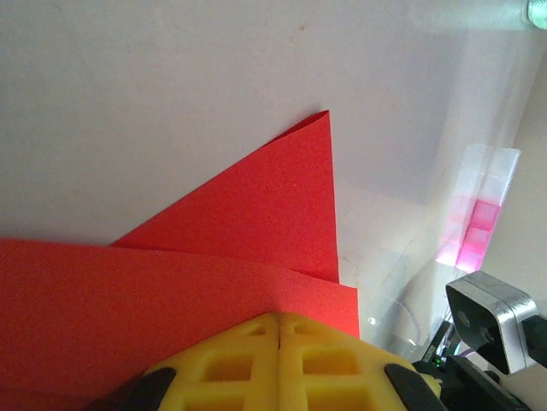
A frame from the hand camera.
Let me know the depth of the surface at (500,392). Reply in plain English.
The surface at (500,392) has a depth from the camera of 19.1 cm.
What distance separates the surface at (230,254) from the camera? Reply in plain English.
In this image, the depth of the surface at (230,254) is roughly 7.2 cm.
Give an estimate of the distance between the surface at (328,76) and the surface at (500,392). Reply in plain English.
The segment joining the surface at (328,76) and the surface at (500,392) has a length of 21.2 cm.
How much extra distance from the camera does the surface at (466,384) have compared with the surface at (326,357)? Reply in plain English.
Taking the surface at (326,357) as the reference, the surface at (466,384) is farther away by 13.1 cm.
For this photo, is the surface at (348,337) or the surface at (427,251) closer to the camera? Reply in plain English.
Depth-wise, of the surface at (348,337) and the surface at (427,251), the nearer is the surface at (348,337).
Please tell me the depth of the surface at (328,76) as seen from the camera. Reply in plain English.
The range from the camera to the surface at (328,76) is 8.2 cm.
